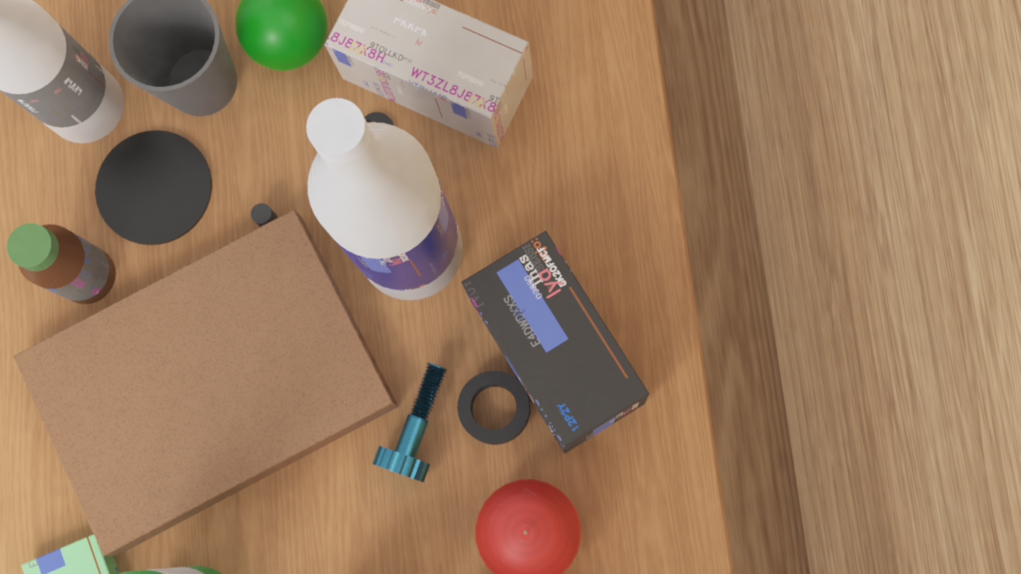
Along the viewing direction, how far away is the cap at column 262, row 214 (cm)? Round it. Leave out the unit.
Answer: 97
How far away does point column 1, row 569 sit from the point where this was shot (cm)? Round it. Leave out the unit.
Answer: 96
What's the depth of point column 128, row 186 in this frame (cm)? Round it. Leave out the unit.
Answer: 100
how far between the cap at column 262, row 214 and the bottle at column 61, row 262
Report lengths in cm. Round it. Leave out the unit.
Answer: 14
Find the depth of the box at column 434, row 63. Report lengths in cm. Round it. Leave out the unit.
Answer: 93
